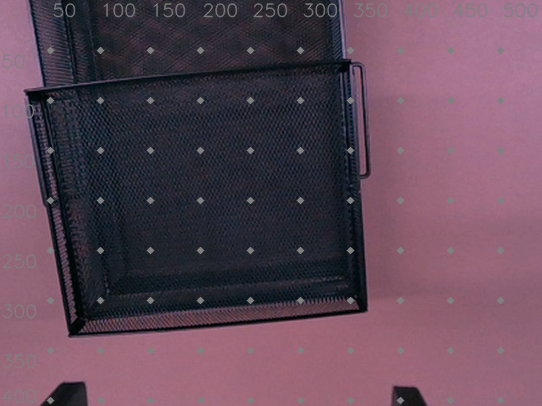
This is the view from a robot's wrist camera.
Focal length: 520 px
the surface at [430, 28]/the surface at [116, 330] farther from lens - The surface at [430, 28]
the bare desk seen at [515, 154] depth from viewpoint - 21.3 inches
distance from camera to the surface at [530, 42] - 20.6 inches
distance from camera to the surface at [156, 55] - 20.9 inches
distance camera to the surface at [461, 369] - 22.9 inches
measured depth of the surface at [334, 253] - 21.7 inches
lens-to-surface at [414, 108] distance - 21.1 inches
